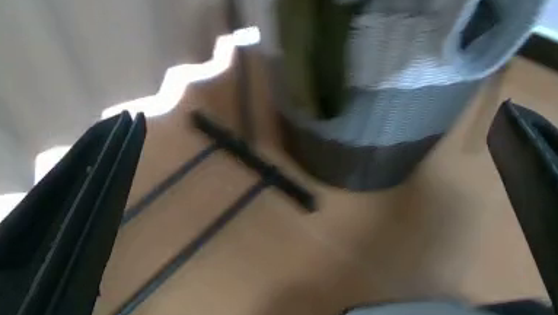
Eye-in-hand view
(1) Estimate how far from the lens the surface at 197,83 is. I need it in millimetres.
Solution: 1222
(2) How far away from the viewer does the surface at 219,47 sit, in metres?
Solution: 1.232
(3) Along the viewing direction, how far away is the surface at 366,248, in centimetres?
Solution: 98.8
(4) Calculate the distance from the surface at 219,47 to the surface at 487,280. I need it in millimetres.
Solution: 833
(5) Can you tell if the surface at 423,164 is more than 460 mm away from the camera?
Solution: Yes
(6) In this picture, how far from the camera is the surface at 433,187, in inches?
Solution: 42.7
